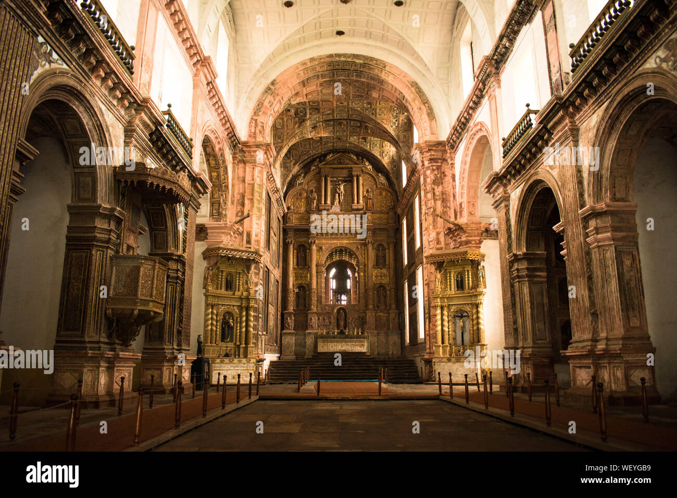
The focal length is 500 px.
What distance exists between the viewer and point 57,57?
340 inches

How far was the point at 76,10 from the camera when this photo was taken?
837 centimetres

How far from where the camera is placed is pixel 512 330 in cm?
1489

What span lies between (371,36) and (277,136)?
859cm

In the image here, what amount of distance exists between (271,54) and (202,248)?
30.4 ft

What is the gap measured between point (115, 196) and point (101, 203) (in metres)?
0.56

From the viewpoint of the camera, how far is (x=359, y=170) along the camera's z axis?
1353 inches

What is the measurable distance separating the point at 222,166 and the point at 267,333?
10049mm

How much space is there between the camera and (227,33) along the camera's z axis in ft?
68.0

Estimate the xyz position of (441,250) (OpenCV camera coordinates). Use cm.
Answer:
(424, 7, 2069)

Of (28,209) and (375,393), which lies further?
(375,393)

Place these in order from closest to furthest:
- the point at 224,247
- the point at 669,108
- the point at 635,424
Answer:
the point at 635,424
the point at 669,108
the point at 224,247

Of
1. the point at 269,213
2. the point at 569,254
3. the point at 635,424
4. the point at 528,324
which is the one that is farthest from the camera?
the point at 269,213

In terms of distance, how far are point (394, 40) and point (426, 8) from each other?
7.52ft

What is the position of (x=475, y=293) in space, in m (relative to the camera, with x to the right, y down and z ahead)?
(5.55, 1.80, 20.38)

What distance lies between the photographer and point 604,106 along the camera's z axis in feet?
34.3

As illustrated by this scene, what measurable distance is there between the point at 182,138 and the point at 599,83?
35.0 feet

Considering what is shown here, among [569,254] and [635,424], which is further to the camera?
[569,254]

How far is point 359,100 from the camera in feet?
91.8

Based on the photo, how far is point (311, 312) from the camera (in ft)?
107

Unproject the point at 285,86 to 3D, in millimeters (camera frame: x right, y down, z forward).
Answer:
(-2503, -7705, 23859)

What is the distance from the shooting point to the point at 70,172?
10500 millimetres
